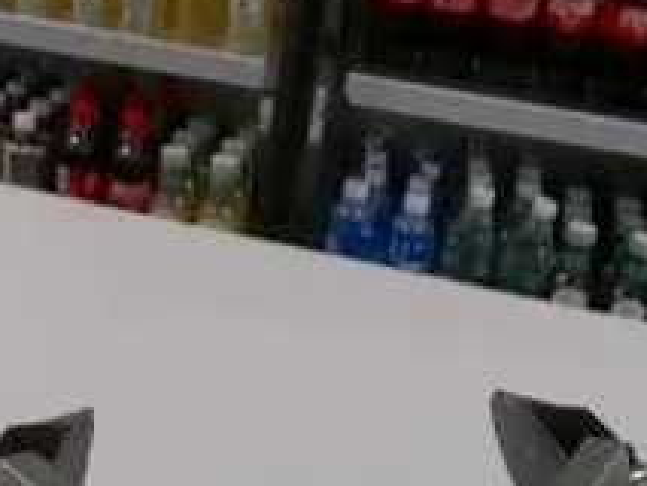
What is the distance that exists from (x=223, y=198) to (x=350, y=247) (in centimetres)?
18.8

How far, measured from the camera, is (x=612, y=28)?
1.232 metres

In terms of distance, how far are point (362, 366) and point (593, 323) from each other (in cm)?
15.4

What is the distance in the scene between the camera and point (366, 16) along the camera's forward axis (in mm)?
1257

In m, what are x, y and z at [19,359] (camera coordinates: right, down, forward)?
(-0.140, 0.053, 0.458)

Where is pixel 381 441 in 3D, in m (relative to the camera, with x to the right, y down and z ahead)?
(0.024, 0.087, 0.446)

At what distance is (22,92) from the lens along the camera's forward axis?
4.918 feet

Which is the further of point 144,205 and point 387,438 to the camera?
point 144,205

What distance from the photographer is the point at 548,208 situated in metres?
1.311

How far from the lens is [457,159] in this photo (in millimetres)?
1481

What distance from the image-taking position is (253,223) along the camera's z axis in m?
1.304

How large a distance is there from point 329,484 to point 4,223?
0.274 metres

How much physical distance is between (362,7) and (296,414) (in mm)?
867

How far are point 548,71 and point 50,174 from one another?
0.689 meters

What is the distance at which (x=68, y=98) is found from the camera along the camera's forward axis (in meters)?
1.496

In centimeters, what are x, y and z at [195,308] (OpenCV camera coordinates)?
(-6.7, 3.4, 52.6)

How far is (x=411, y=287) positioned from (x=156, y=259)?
14.7cm

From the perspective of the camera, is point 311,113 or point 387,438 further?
point 311,113

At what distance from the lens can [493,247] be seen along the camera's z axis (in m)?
1.346

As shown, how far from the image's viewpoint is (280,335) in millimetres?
513
